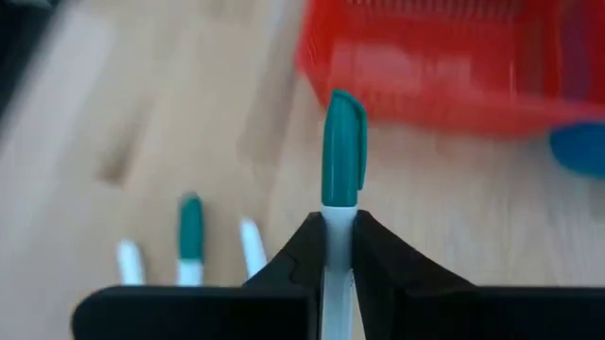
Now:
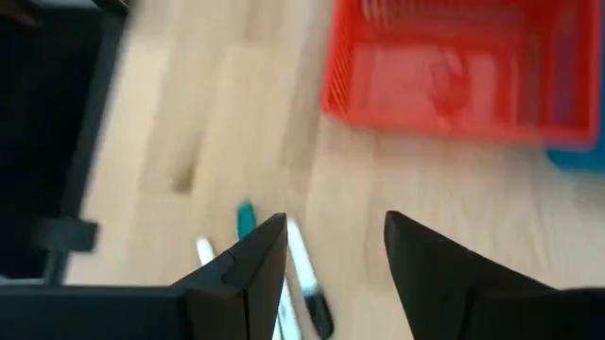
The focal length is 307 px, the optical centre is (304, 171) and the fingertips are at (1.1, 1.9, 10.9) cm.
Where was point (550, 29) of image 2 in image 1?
[551, 13]
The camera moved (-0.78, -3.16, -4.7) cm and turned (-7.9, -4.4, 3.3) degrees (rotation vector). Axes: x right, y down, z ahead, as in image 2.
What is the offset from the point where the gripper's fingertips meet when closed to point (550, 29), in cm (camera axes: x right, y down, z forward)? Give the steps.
Match in image 1: (551, 13)
Lens distortion: small
Without the rotation = (551, 13) rotated by (7.9, 4.4, -3.3) degrees = (607, -77)
Disparity in y = -77 - 29 = -106 px
Pixels from centre = -77 - 171 = -248 px
Depth = (focal length × move down - pixels from centre × move ahead) / disparity = (307 × (-3.16) - (-248) × (-4.7)) / (-106) = (-970.12 - 1165.6) / (-106) = -2135.72 / (-106) = 20.1 cm
Right of the camera ≈ 16.4 cm
Down from the camera ≈ -9.5 cm
Offset = (right, down, depth) - fingertips = (16.4, -9.5, 20.1) - (1.1, 1.9, 10.9) = (15.3, -11.4, 9.2) cm
Between the fingers? no
